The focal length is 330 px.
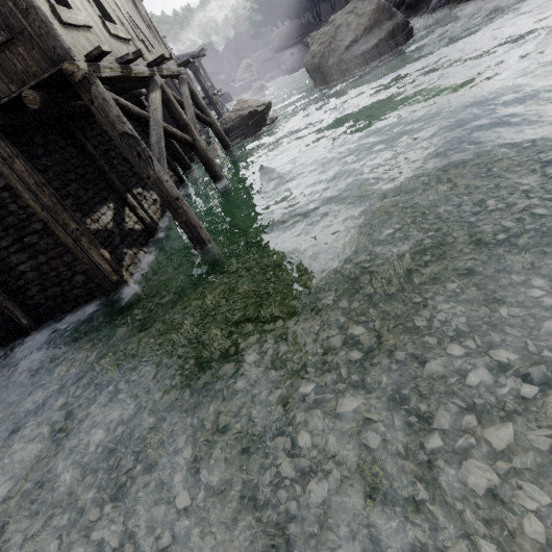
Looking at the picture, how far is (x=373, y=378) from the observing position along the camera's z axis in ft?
12.7

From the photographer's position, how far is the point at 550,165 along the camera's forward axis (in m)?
5.36

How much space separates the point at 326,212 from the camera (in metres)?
7.71

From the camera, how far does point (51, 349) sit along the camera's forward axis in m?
7.58

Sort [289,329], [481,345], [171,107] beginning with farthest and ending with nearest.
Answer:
1. [171,107]
2. [289,329]
3. [481,345]

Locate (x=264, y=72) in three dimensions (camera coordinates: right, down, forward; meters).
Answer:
(-2.22, -38.51, 60.78)

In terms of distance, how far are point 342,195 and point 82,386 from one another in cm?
677

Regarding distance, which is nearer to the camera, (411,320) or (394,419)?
(394,419)

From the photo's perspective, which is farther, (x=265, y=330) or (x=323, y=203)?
(x=323, y=203)

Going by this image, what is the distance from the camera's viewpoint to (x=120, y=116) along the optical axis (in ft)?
21.0

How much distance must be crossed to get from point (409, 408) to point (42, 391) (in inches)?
265

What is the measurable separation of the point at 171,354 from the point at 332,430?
131 inches

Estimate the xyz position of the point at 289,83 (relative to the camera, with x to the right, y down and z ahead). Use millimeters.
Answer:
(1285, -18718, 31328)

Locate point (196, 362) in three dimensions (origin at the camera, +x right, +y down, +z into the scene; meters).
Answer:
(-1.27, 1.37, 5.43)

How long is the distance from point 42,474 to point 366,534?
4574mm

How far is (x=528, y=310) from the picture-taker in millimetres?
3636

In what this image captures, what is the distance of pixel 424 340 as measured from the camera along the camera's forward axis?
3.92 metres

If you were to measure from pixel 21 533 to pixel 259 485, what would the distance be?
10.4ft

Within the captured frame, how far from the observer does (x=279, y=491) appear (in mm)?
3325

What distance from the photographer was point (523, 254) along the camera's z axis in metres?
4.25

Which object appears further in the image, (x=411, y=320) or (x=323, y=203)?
(x=323, y=203)

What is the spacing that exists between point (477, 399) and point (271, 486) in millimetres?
2152

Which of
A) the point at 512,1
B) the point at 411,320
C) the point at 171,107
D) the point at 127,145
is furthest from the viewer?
the point at 512,1
